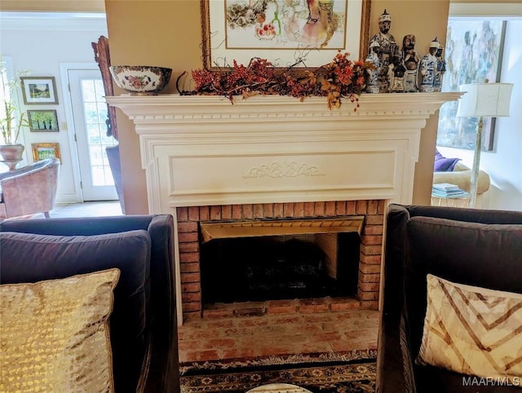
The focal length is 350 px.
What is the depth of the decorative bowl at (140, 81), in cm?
184.6
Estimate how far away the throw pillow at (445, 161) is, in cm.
405.9
